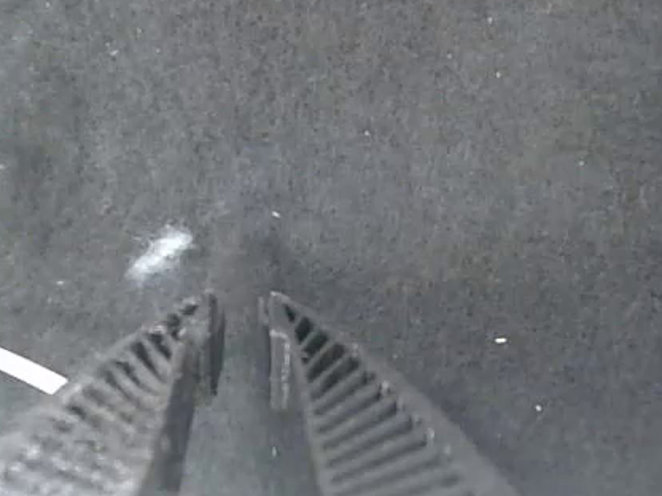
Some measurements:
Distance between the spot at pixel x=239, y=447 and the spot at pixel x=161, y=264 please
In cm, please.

I get 4.0 cm.

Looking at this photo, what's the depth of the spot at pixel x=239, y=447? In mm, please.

Depth: 139 mm.

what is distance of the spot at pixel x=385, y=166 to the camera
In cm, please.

It's roughly 14.9 cm from the lens.

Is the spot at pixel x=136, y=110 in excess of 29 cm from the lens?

No

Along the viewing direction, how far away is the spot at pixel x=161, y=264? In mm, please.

I'd estimate 149 mm.

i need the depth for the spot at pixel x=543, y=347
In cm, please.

About 14.8 cm from the camera.

